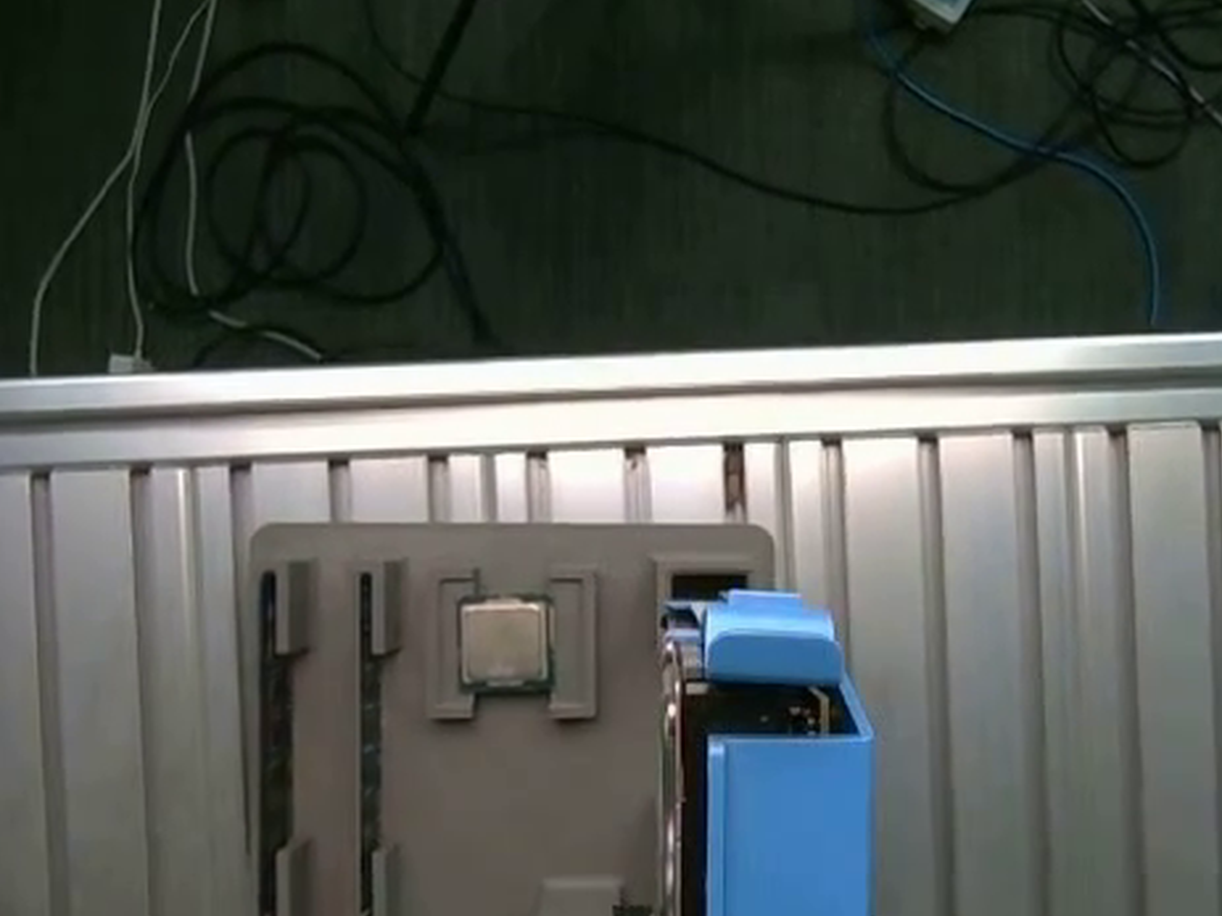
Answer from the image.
Point to the grey fixture tray. If something is missing from the image, reply "unknown". -> <526, 801>
Locate a chip with one point. If something is missing from the image, reply "unknown". -> <500, 642>
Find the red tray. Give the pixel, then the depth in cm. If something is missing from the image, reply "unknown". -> unknown
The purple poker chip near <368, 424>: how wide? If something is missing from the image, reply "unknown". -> unknown
